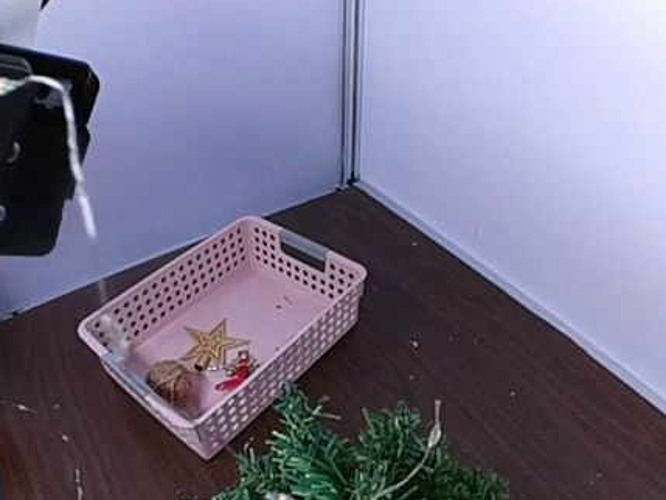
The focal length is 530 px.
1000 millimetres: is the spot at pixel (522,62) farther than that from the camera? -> No
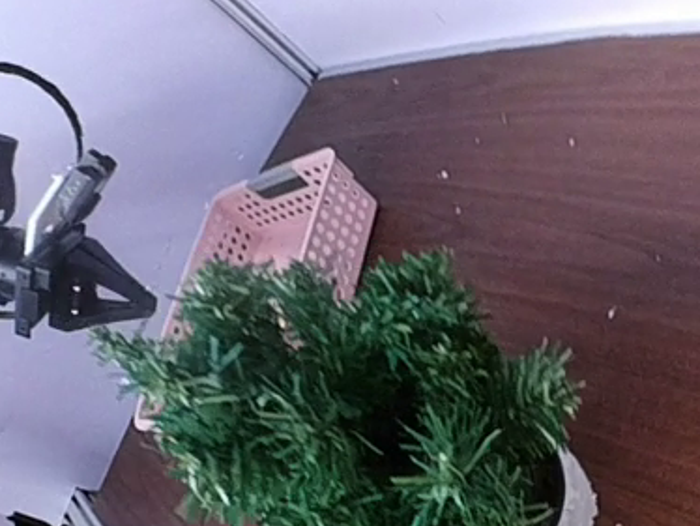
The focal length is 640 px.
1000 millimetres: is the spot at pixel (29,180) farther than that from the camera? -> No
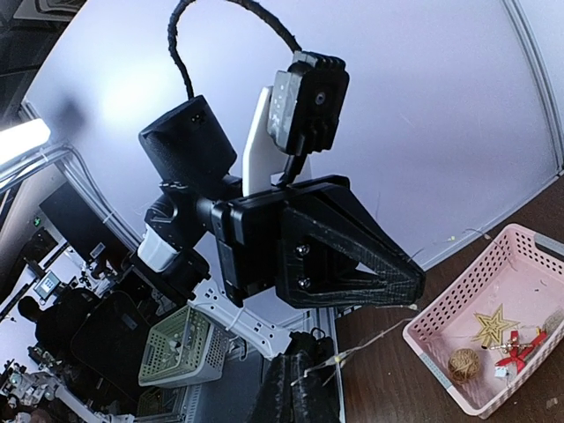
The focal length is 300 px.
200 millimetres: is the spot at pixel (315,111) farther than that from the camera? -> No
